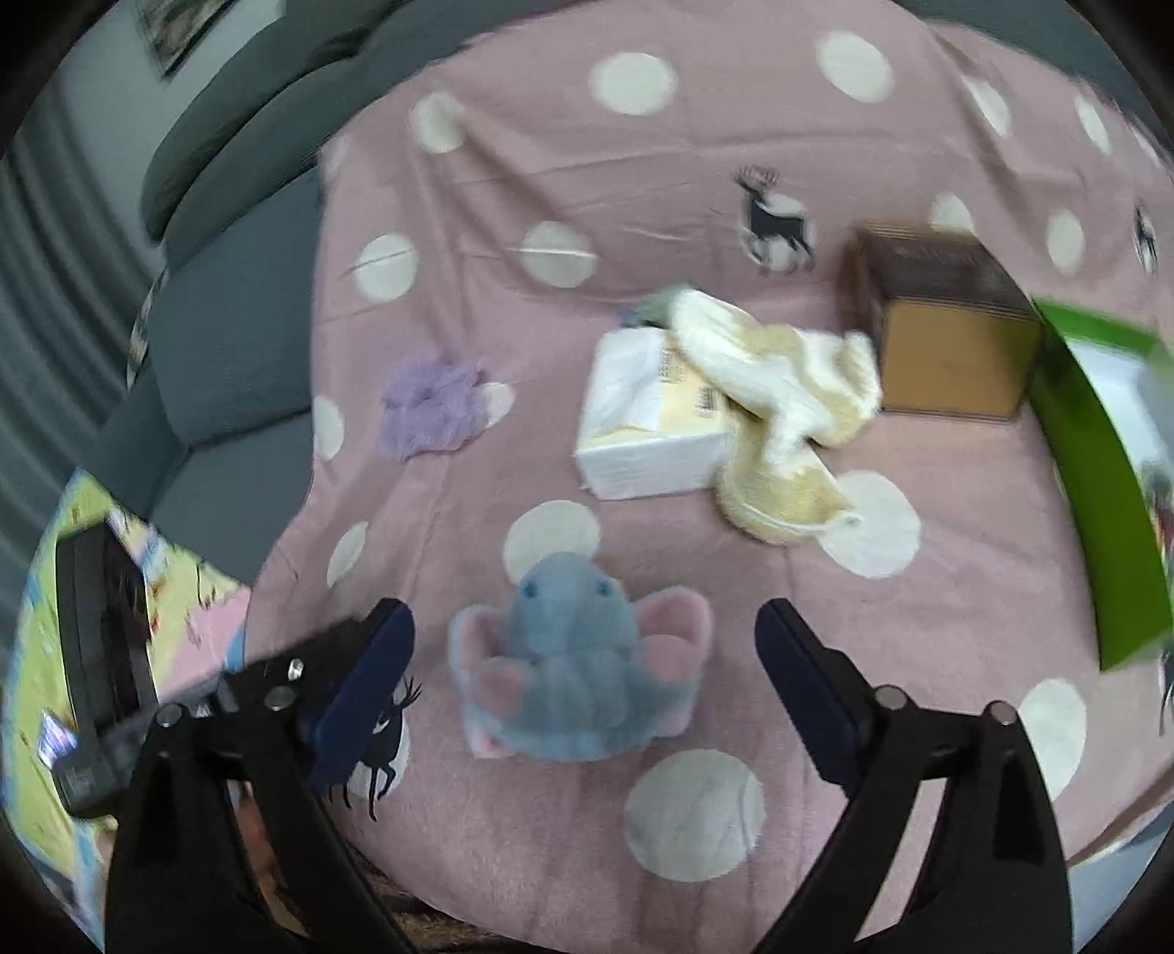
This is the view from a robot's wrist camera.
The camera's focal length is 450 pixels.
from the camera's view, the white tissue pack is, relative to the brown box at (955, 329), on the left.
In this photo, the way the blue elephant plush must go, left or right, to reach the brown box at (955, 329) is right.
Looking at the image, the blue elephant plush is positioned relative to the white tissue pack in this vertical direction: down.
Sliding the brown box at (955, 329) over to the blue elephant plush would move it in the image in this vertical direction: down.
